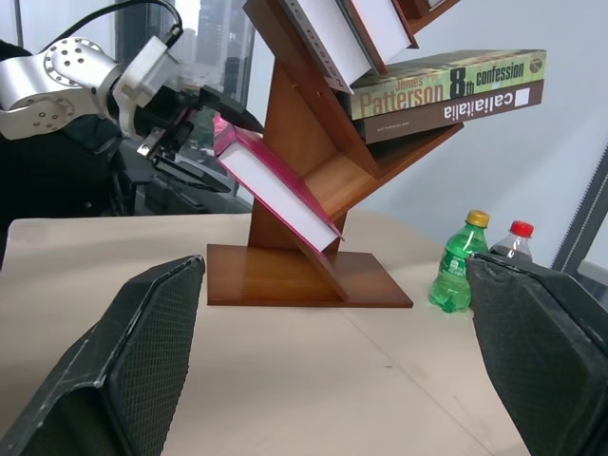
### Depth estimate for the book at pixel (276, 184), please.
42.0 cm

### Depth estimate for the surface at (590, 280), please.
79.0 cm

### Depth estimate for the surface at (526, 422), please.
7.3 cm

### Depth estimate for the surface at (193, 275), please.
9.6 cm

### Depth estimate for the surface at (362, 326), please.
49.6 cm

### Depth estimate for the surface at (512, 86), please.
44.4 cm

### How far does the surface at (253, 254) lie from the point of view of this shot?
61.2 cm

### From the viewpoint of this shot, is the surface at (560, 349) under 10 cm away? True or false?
true

